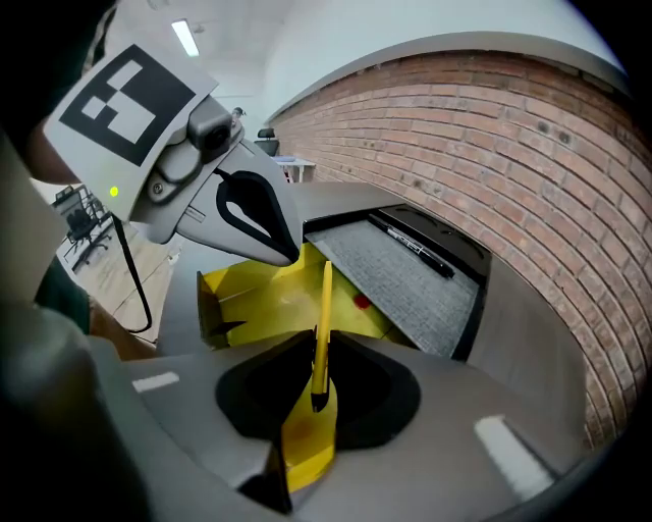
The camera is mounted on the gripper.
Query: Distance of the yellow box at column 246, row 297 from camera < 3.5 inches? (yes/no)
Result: no
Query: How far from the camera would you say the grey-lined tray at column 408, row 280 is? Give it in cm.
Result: about 14.5 centimetres
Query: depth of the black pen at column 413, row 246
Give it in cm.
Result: about 18.4 centimetres
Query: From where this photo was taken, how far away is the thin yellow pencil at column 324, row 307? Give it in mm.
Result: about 116 millimetres
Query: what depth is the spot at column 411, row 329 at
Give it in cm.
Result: about 10.4 centimetres
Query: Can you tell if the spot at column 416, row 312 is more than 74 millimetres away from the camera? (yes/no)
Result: yes
